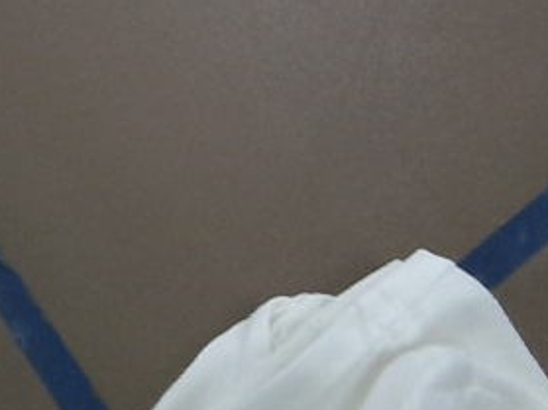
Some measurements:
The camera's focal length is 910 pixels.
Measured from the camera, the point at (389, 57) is 10 inches away.
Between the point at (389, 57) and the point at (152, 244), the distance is 3 inches.
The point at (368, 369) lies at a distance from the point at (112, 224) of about 3 inches.
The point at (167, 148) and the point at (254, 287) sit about 2 inches from each other.
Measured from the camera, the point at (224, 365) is 9 inches away.
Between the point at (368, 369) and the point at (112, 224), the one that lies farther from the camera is the point at (112, 224).
